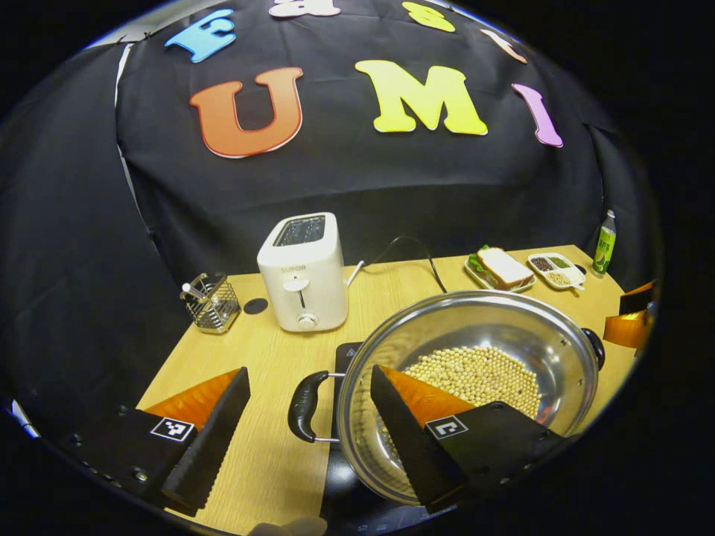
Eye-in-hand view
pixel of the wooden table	(x=264, y=357)
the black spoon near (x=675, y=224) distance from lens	Not in view
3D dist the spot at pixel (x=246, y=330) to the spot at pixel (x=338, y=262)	216 mm
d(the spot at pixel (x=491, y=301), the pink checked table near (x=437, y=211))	No pink checked table in this image
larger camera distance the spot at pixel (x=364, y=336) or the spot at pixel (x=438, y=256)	The spot at pixel (x=438, y=256)
